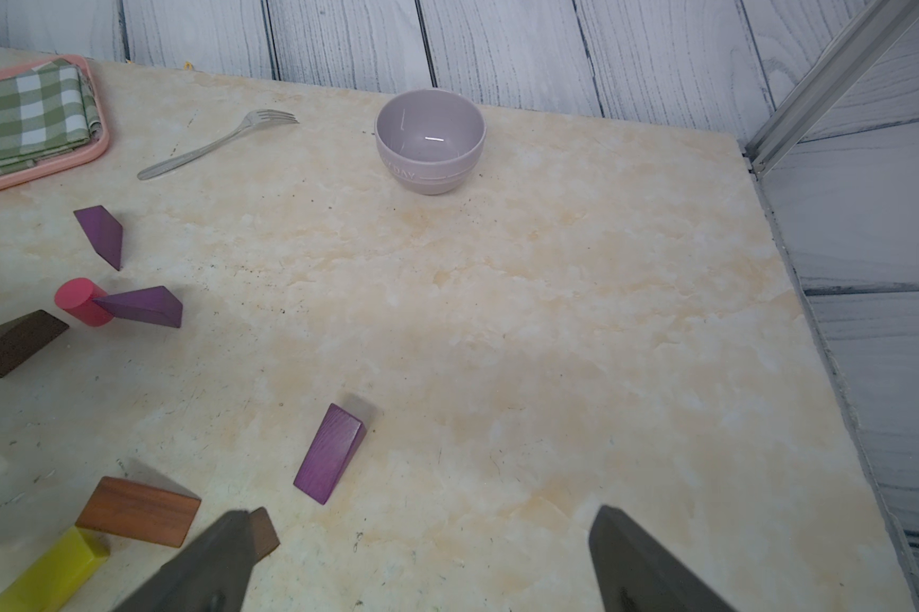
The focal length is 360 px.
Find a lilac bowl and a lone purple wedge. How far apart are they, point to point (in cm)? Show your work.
Lilac bowl: at (430, 143), depth ≈ 40.4 cm
Lone purple wedge: at (332, 452), depth ≈ 26.4 cm
Gap in the image plane ≈ 28.6 cm
Depth gap = 40.4 − 26.4 = 14.0 cm
Straight-line distance = √(gap in the image plane² + depth gap²) = √(28.6² + 14.0²) = 31.8 cm
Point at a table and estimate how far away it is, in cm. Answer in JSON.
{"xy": [583, 305], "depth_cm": 34.1}
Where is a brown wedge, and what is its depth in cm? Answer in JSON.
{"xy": [6, 343], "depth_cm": 28.6}
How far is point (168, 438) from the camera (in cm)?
28.1
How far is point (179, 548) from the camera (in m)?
0.249
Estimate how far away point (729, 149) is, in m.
0.450
